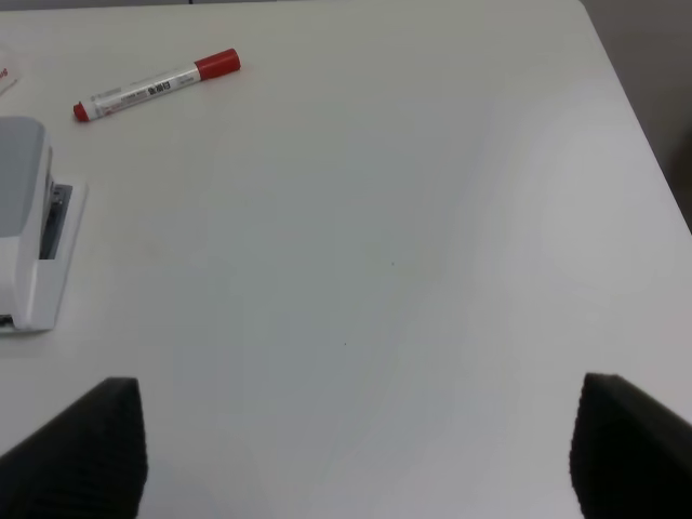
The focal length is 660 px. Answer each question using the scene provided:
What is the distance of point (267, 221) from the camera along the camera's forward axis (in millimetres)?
489

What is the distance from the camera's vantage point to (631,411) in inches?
4.00

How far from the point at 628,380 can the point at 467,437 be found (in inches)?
4.37

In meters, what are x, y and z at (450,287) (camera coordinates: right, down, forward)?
(0.070, 0.018, 0.455)

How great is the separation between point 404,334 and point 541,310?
0.094 m

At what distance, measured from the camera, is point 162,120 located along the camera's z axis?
0.553m

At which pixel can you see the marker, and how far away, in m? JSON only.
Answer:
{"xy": [157, 82], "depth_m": 0.558}

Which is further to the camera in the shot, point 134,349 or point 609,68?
point 609,68

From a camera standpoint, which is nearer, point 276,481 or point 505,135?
point 276,481

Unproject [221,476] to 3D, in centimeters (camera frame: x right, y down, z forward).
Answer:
(-7.2, 12.2, 37.4)

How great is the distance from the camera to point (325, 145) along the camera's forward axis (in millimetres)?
539

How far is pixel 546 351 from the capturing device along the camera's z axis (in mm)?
425

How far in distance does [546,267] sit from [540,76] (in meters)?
0.218

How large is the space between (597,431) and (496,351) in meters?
0.318

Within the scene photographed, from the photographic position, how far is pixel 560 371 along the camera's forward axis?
0.417m

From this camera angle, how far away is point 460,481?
0.374m

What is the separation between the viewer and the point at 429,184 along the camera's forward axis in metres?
0.514

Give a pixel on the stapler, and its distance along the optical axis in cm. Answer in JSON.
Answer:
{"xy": [27, 222], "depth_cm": 41.3}

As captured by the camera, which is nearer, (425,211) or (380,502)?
(380,502)
